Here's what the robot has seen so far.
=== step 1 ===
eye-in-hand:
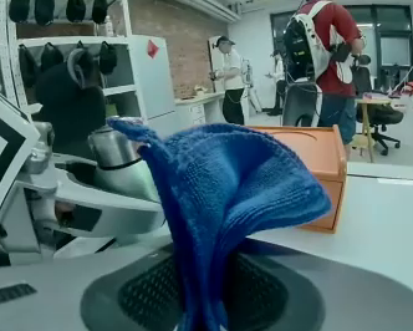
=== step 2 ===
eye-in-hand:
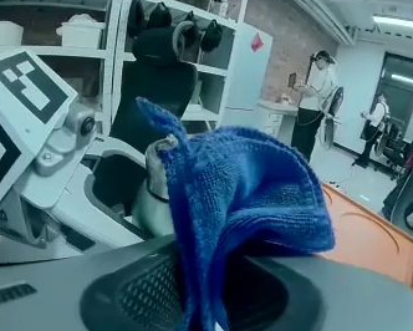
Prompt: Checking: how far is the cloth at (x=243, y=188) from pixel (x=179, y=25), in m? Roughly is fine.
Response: approximately 0.6 metres

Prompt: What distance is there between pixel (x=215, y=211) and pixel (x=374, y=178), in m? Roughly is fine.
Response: approximately 4.1 metres

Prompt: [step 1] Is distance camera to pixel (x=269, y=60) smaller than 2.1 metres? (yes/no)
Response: no

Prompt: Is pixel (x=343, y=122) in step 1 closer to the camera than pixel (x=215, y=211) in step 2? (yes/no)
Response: no

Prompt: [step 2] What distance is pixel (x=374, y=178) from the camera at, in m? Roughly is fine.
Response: approximately 2.8 metres

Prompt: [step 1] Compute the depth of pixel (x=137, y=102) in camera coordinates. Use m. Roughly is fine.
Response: approximately 1.6 metres

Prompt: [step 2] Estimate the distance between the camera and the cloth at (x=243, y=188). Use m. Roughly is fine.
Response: approximately 0.1 metres

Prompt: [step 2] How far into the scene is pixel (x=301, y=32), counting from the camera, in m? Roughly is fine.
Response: approximately 2.7 metres

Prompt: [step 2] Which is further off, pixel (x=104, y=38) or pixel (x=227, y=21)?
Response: pixel (x=227, y=21)

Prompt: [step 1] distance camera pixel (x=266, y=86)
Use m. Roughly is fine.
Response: approximately 4.5 metres

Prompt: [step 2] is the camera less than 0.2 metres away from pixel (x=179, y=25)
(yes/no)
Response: no

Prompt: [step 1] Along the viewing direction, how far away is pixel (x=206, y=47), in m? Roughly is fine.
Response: approximately 3.6 metres

